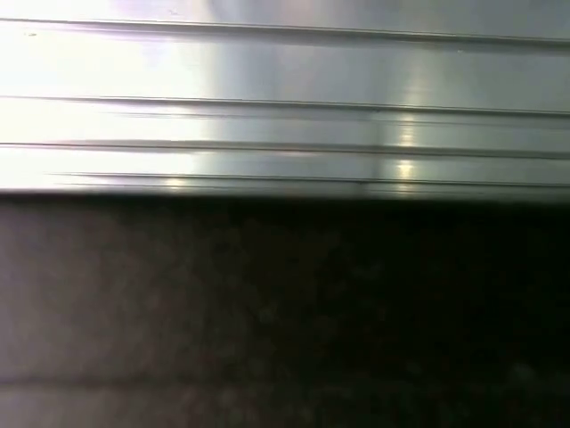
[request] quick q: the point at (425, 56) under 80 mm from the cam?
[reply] No.
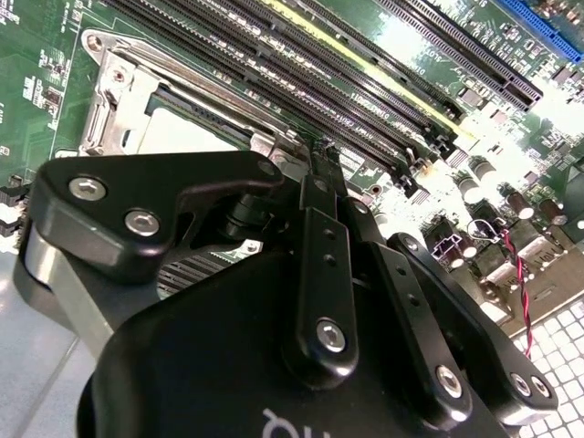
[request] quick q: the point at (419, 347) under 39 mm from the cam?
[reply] No.
